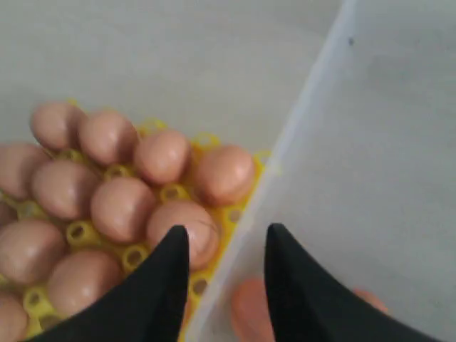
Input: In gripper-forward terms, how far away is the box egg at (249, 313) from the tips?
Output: It's 5.7 cm.
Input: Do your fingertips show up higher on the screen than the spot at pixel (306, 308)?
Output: Yes.
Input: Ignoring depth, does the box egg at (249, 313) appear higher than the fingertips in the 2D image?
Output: No.
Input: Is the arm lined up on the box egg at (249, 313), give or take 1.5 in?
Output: No
